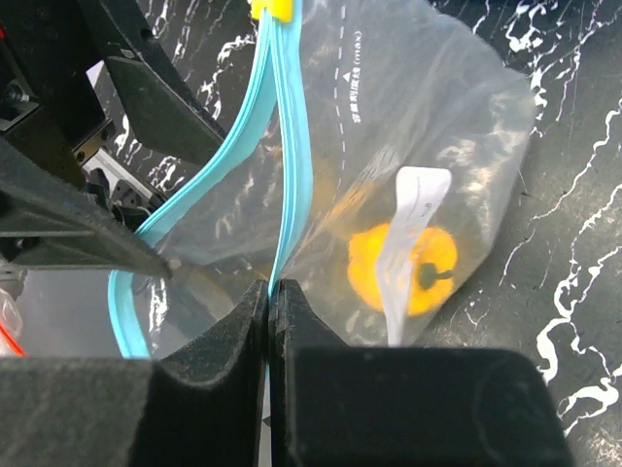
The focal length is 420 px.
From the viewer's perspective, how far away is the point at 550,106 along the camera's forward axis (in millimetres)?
350

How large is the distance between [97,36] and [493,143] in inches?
11.52

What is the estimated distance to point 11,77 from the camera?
0.579 ft

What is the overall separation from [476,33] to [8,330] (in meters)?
0.851

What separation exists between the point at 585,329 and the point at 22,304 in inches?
33.07

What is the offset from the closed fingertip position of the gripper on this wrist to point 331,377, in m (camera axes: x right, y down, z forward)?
(0.016, -0.007, -0.115)

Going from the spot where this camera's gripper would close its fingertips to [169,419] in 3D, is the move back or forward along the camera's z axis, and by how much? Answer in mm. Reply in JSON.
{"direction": "back", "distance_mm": 106}

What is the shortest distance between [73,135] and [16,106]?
30mm

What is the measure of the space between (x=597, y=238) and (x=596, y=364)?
9.5cm

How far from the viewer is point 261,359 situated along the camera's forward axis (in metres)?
0.116

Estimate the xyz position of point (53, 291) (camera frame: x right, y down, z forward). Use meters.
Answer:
(-0.435, 0.098, 0.690)

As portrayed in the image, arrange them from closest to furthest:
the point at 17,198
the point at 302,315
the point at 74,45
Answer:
the point at 302,315
the point at 17,198
the point at 74,45

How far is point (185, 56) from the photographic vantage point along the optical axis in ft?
1.874

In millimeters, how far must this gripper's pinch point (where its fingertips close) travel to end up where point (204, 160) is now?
103

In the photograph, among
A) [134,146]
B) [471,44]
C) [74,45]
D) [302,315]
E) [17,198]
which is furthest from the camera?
[134,146]

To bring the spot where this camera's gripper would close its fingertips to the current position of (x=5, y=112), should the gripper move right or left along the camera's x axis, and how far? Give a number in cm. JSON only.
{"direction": "left", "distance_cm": 11.9}

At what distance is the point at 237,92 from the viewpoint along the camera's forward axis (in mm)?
519

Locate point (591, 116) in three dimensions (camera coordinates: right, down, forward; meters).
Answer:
(0.219, -0.092, 0.336)

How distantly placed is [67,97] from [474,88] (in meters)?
0.304

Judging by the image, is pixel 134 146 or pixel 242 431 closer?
pixel 242 431

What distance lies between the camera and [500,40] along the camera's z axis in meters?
0.373

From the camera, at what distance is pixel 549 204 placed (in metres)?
0.345

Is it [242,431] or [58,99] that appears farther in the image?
[58,99]

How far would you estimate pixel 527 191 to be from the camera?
35.3 centimetres

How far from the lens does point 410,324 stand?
1.220 feet

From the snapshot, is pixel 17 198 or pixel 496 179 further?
pixel 496 179

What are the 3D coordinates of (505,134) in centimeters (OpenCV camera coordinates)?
(15.9, -8.0, 34.9)
